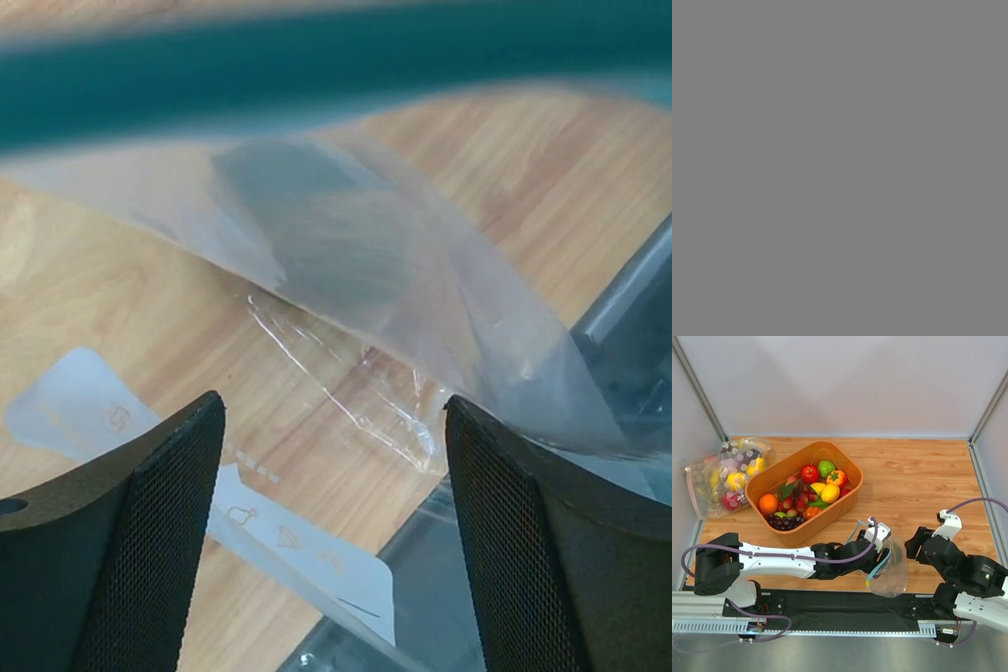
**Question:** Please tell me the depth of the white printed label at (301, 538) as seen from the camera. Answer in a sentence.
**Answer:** Looking through the camera, the white printed label at (301, 538) is about 24.2 cm away.

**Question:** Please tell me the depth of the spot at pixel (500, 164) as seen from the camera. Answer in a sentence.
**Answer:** Looking through the camera, the spot at pixel (500, 164) is about 27.8 cm away.

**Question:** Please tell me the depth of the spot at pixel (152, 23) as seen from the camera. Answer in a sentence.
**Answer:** Looking through the camera, the spot at pixel (152, 23) is about 25.0 cm away.

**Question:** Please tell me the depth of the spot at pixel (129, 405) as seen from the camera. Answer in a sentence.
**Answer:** Looking through the camera, the spot at pixel (129, 405) is about 23.3 cm away.

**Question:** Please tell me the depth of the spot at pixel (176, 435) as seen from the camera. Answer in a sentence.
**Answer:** Looking through the camera, the spot at pixel (176, 435) is about 11.3 cm away.

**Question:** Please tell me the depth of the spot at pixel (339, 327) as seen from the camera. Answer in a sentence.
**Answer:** Looking through the camera, the spot at pixel (339, 327) is about 25.4 cm away.

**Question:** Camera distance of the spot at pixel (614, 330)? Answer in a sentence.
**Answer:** The distance from the camera to the spot at pixel (614, 330) is 27.9 cm.

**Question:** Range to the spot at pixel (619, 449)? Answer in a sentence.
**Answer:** In this image, the depth of the spot at pixel (619, 449) is roughly 27.9 cm.

